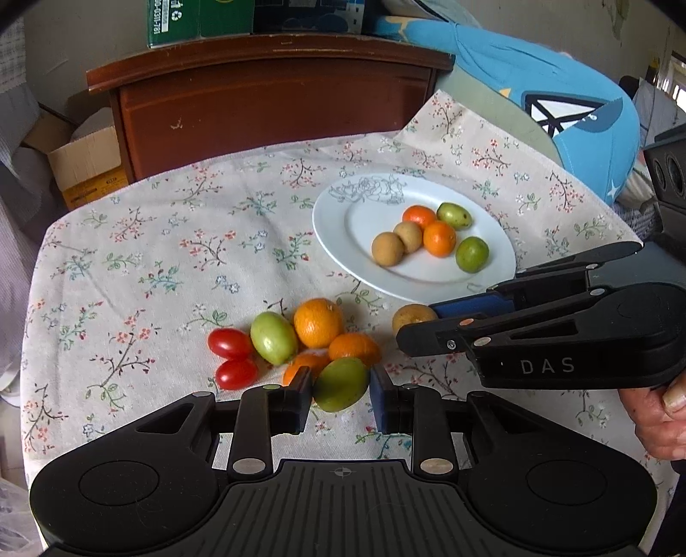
If the robot must push one through a tight opening, which is the safer choice, the green fruit located at x=340, y=383 or the dark wooden cabinet located at x=274, y=115?
Answer:
the green fruit
If you resized a life-size image of the dark wooden cabinet located at x=274, y=115 to match the actual dimensions of the green fruit located at x=340, y=383, would you be enlarging it?
Answer:
no
Suppose you trimmed away the left half of the picture. Would most of the blue cushion located at x=557, y=94 remain?
Answer:
yes
